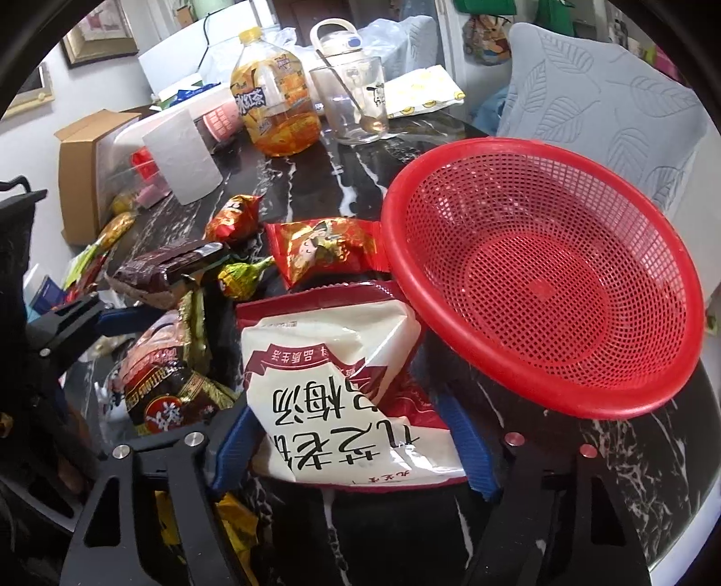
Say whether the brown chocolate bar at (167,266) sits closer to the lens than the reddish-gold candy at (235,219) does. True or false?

true

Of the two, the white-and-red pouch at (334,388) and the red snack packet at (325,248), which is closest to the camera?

white-and-red pouch

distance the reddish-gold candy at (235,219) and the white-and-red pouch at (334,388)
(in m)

0.174

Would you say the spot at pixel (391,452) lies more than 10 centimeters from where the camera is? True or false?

false

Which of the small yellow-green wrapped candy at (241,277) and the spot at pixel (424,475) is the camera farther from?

small yellow-green wrapped candy at (241,277)

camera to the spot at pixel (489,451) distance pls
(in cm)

6.6

